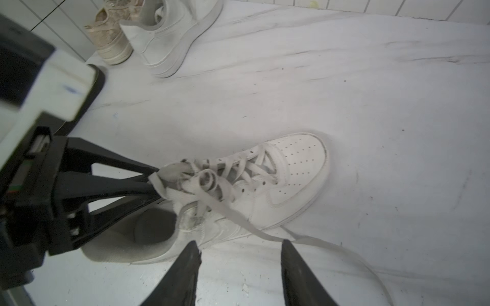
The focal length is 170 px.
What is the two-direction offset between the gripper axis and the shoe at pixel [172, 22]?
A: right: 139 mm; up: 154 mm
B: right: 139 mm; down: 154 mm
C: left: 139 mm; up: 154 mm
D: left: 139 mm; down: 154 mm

C

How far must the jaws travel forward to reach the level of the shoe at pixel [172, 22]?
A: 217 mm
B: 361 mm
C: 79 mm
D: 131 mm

B

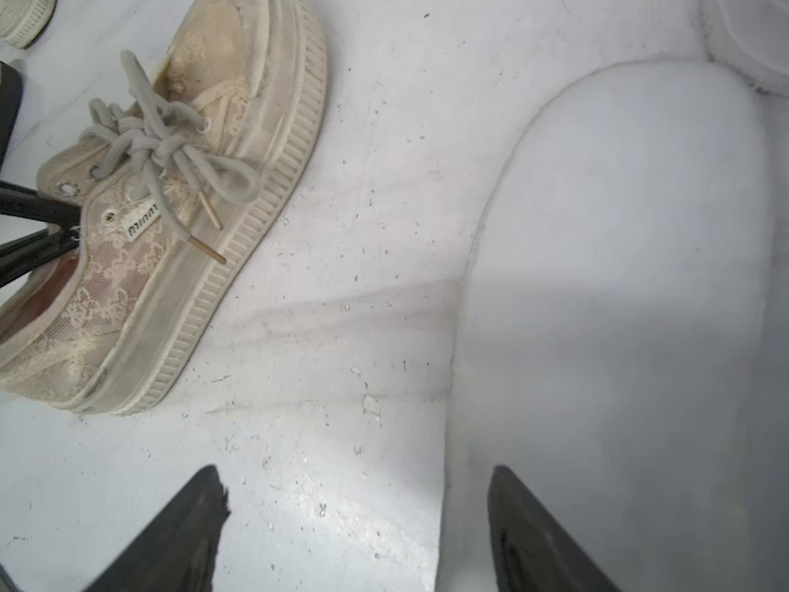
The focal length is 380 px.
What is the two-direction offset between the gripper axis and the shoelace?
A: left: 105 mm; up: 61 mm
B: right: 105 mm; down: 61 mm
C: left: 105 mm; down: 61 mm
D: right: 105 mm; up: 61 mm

A

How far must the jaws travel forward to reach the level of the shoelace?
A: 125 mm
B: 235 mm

A

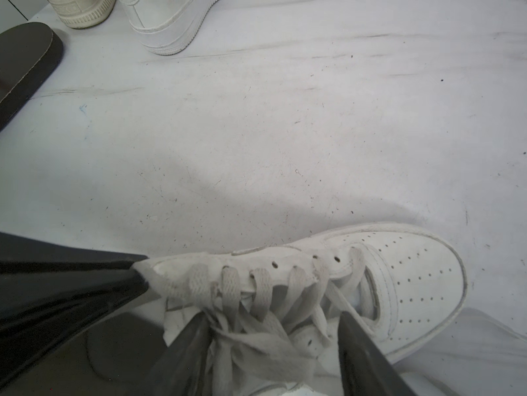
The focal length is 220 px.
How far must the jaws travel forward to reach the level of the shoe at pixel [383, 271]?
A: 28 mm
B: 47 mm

B

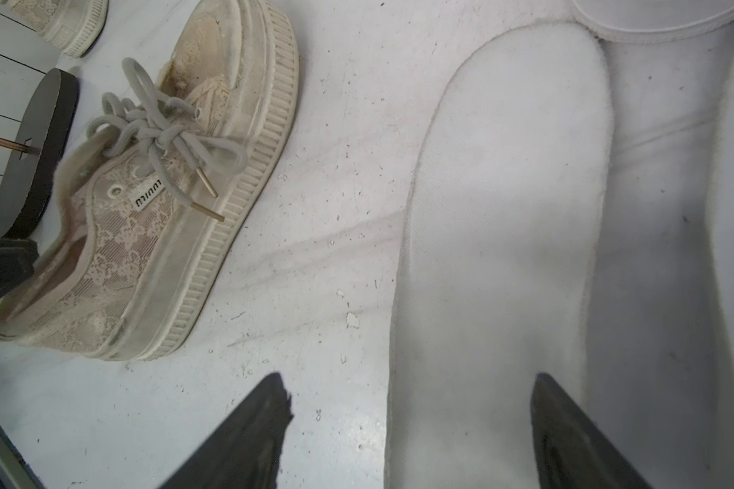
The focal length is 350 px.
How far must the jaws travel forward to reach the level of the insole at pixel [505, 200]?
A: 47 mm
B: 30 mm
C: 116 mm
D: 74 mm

D

